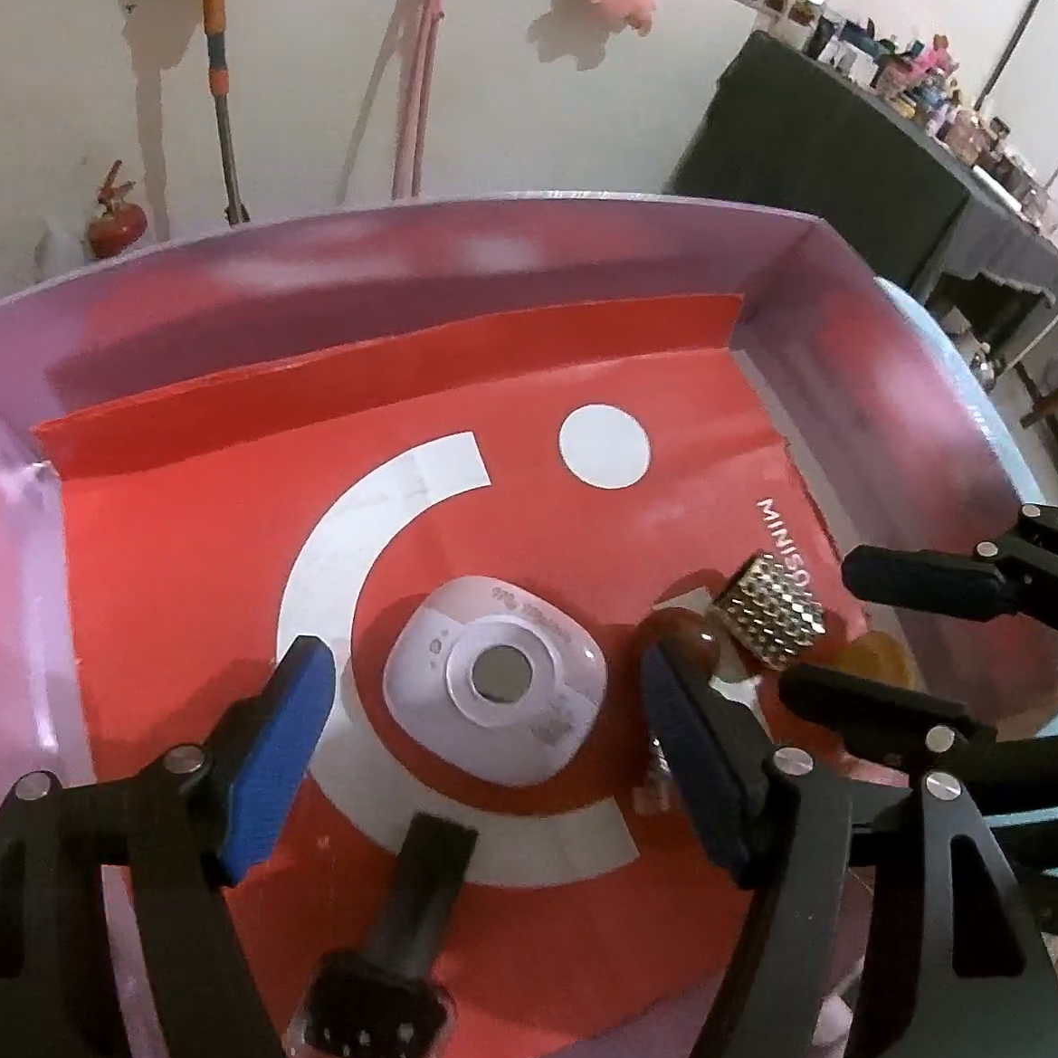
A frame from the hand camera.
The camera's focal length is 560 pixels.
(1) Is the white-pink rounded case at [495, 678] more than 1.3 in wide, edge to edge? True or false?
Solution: true
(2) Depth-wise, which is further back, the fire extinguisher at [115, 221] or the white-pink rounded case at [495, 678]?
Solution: fire extinguisher
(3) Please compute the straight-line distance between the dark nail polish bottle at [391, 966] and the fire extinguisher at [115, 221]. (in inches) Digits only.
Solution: 46.0
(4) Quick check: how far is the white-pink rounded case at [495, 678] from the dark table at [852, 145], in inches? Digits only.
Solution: 48.7
